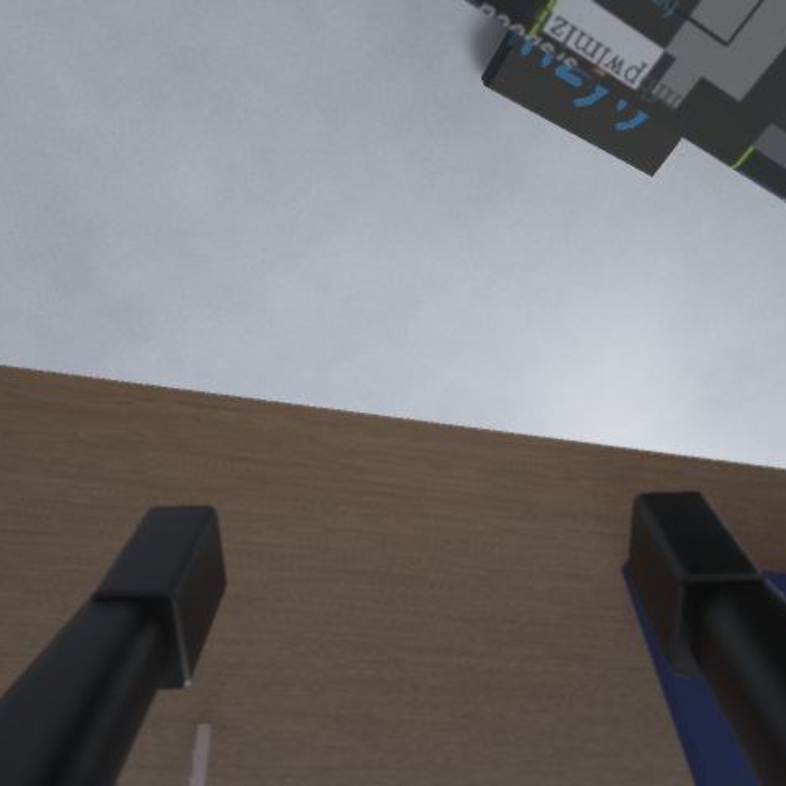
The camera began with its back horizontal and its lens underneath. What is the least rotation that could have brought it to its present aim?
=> 42°.
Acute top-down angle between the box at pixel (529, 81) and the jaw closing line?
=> 30°.
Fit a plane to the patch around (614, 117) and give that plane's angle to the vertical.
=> 90°.
